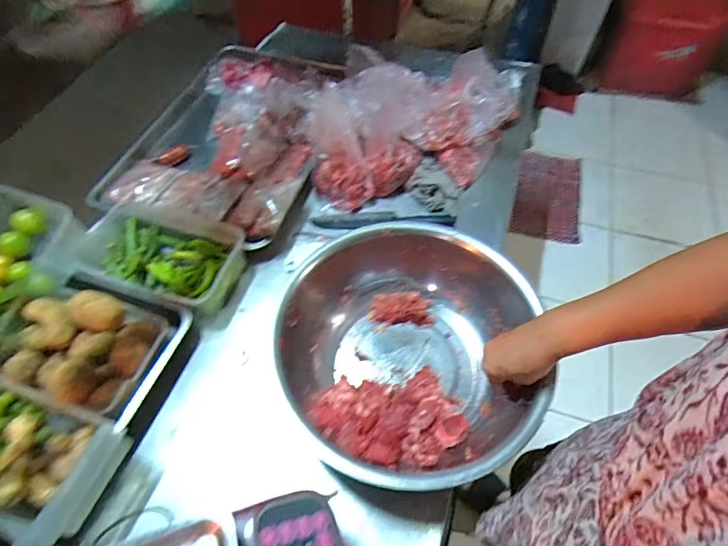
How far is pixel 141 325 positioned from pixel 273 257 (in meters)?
0.247

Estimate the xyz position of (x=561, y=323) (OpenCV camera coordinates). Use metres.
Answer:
(0.224, 0.057, 0.479)

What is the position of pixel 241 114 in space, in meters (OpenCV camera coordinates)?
(-0.281, -0.363, 0.968)

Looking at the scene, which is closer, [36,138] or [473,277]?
[473,277]

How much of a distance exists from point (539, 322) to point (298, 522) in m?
0.340

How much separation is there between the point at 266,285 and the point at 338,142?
301 millimetres

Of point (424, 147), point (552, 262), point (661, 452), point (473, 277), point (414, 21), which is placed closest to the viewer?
point (661, 452)

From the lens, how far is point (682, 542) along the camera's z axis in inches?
8.90

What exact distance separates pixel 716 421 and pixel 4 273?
0.885 m

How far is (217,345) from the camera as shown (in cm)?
68.9

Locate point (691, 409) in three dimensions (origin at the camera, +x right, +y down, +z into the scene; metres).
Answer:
(0.179, 0.075, 0.232)

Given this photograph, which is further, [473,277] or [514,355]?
[473,277]

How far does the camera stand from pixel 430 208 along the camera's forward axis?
827mm

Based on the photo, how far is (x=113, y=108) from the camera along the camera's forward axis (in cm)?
109.0

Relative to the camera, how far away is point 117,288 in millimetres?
693

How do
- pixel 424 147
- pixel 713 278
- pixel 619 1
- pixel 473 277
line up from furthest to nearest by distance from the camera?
pixel 619 1, pixel 424 147, pixel 473 277, pixel 713 278

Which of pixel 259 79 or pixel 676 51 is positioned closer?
pixel 259 79

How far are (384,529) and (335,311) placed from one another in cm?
31.3

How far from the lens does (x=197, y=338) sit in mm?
686

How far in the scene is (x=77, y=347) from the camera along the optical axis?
0.613 m

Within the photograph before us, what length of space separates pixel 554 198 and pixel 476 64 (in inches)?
40.60

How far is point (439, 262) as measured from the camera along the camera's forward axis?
2.255 feet

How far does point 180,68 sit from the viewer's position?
103.0 cm
